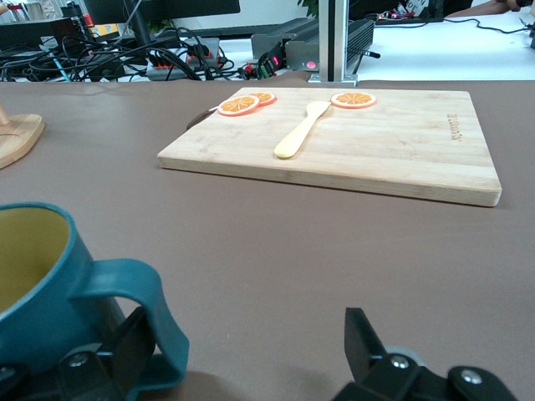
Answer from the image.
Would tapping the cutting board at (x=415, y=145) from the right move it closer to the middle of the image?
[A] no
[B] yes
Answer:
[B] yes
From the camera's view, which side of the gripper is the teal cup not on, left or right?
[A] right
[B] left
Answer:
[A] right
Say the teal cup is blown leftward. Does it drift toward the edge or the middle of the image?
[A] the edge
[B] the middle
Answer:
[A] the edge
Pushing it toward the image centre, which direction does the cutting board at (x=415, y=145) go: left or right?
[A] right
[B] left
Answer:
[B] left
